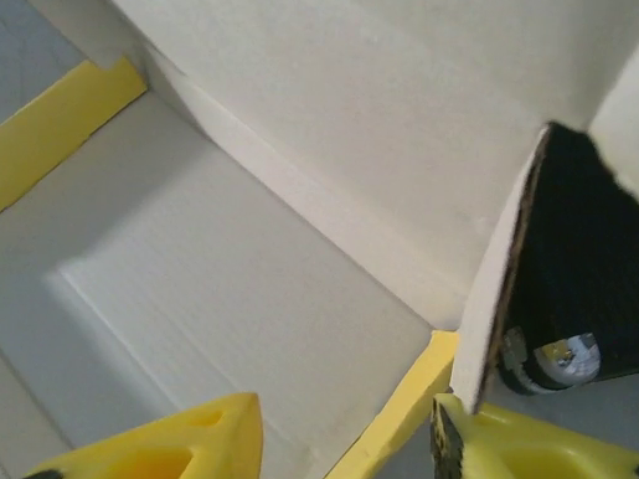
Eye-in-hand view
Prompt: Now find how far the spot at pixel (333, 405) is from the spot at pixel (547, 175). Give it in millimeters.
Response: 133 mm

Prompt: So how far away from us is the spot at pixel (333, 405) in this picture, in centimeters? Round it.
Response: 21 cm

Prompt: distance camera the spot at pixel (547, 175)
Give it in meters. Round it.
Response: 0.19 m

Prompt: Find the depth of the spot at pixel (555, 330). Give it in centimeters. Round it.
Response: 17 cm

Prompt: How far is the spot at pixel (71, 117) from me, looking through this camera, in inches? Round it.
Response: 9 in

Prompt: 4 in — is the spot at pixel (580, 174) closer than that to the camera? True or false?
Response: false

